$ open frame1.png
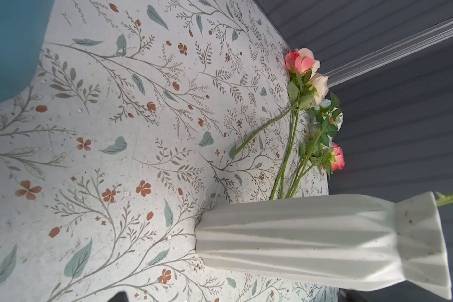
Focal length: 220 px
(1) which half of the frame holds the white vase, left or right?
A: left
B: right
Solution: B: right
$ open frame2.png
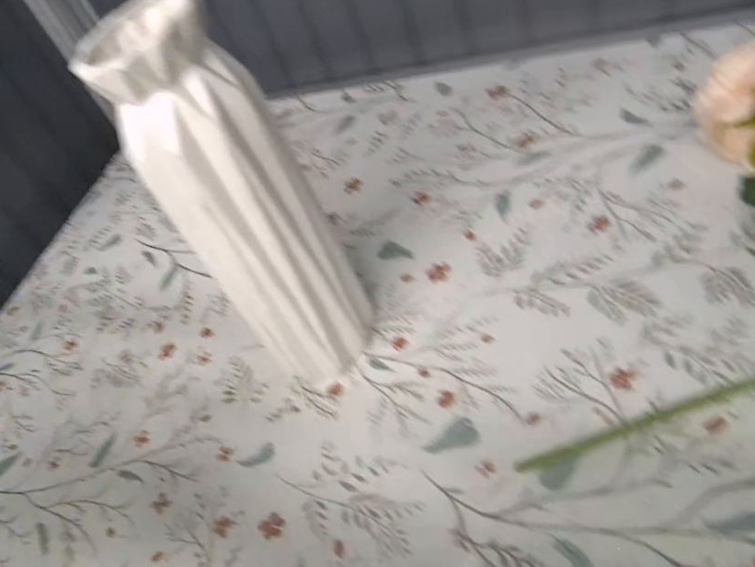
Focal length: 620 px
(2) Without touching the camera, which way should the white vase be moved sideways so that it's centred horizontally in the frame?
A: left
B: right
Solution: B: right
